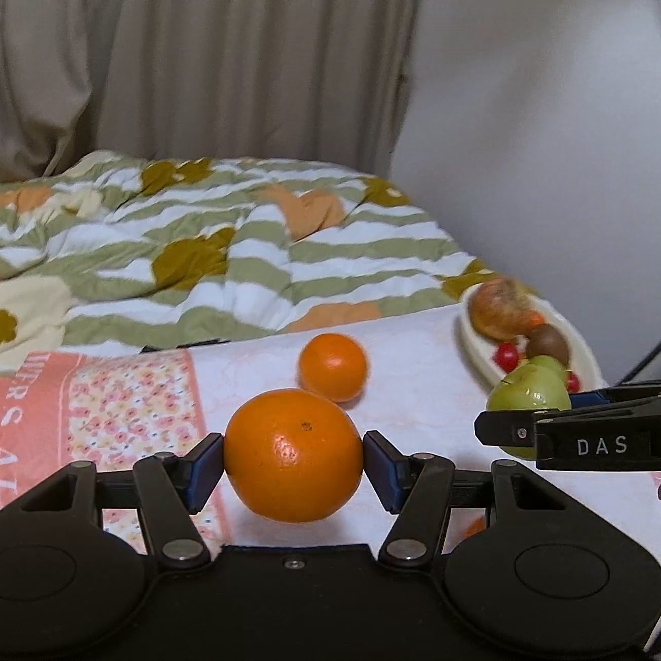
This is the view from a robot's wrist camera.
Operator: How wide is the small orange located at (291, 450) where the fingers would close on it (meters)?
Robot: 0.052
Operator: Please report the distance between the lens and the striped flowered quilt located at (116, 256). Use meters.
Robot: 0.672
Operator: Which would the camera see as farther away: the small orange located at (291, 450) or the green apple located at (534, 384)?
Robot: green apple
